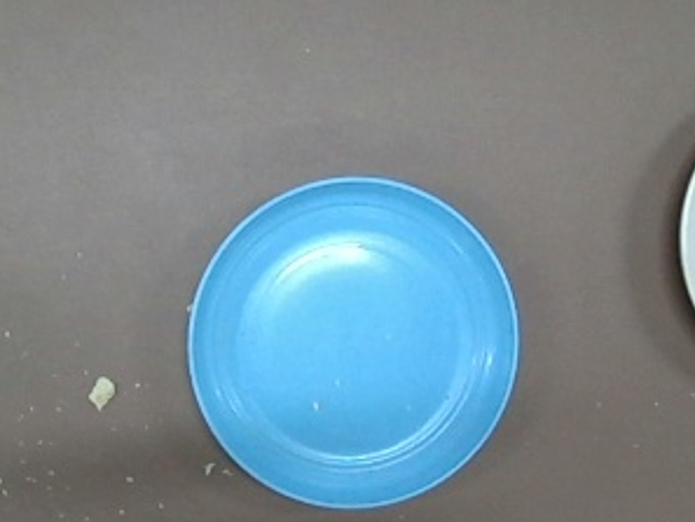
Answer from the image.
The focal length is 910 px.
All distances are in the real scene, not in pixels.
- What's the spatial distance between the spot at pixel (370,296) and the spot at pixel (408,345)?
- 3.8 cm
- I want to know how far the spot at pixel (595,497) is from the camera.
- 58.6 cm
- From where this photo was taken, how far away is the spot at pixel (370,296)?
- 55.7 cm
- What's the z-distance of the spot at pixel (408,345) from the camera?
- 55.9 cm
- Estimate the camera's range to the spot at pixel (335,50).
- 56.2 cm
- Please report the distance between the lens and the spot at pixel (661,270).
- 59.1 cm
